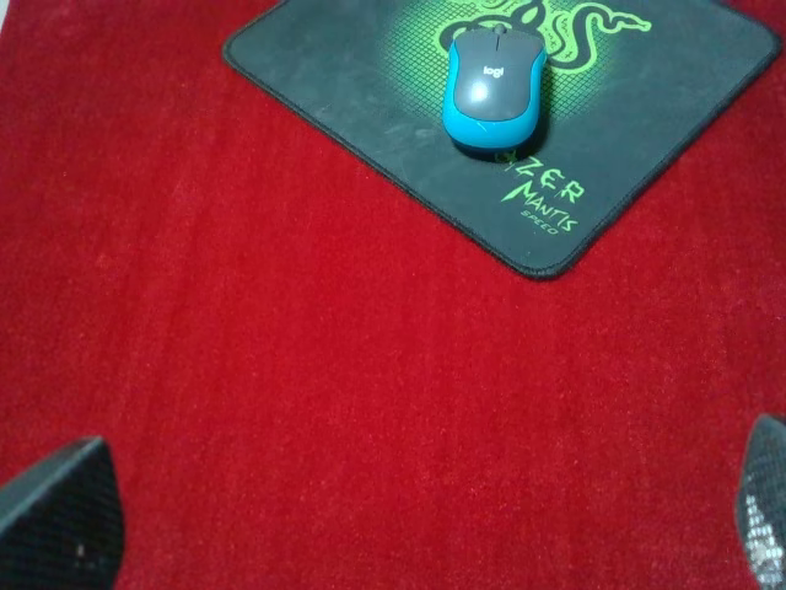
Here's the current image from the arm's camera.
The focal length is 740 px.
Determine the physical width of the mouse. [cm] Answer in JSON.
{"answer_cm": 5.4}

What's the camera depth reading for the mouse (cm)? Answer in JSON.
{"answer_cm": 41.7}

